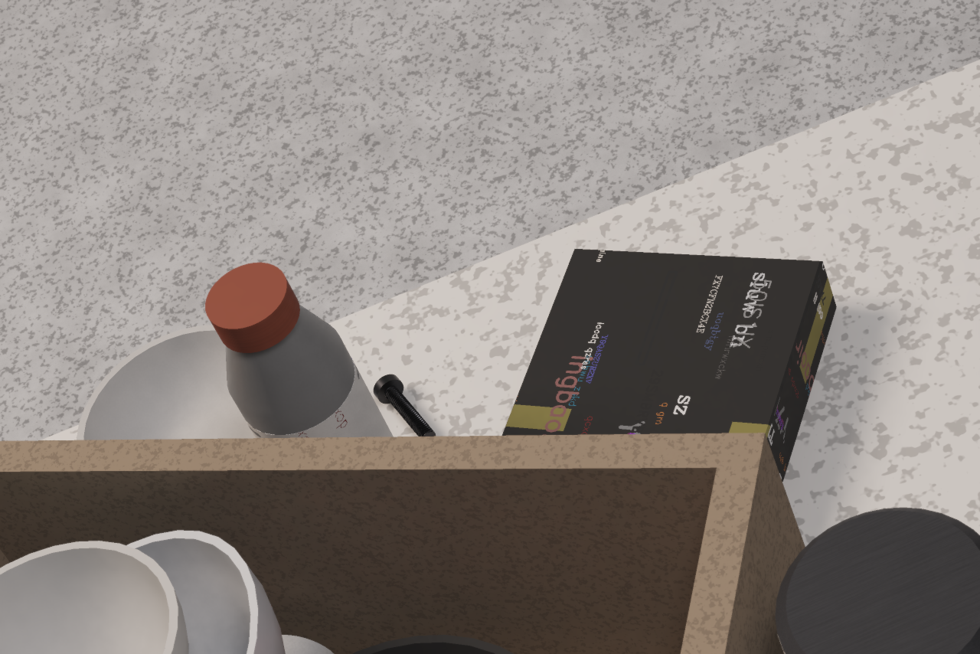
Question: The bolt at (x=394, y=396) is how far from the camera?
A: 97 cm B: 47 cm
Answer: A

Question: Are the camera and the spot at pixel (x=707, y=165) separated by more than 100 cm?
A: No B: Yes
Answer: B

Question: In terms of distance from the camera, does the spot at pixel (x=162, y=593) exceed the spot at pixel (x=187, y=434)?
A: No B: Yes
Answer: A

